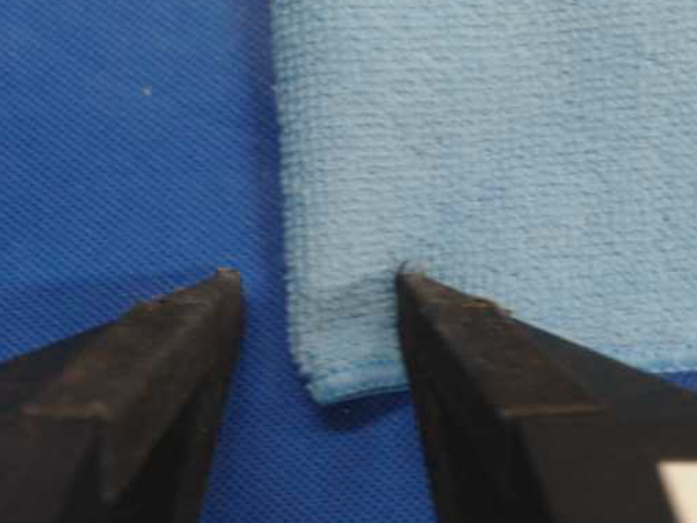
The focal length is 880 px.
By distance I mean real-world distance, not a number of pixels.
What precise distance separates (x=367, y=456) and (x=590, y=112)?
0.253 ft

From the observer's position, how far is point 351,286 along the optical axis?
16.2 centimetres

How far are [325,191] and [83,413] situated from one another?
7.9cm

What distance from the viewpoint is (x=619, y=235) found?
0.538 ft

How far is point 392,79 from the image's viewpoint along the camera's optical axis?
0.535ft

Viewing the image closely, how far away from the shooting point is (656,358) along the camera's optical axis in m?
0.160

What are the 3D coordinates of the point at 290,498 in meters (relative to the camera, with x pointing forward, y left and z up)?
(0.167, 0.011, -0.045)

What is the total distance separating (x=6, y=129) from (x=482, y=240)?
94 millimetres

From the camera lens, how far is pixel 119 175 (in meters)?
0.166

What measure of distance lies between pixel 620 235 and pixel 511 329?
4.9 centimetres

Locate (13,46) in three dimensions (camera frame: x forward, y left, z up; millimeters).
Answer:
(167, 65, 42)

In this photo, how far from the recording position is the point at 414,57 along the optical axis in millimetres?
164

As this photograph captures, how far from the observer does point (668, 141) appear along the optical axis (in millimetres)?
166

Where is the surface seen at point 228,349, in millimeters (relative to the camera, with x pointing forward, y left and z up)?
(151, 21, -15)

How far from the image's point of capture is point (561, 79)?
0.167 metres

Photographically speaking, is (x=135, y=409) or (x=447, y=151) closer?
(x=135, y=409)

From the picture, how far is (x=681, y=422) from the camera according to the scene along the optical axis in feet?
0.305

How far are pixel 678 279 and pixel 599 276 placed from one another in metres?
0.014

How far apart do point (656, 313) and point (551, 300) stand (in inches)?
0.74
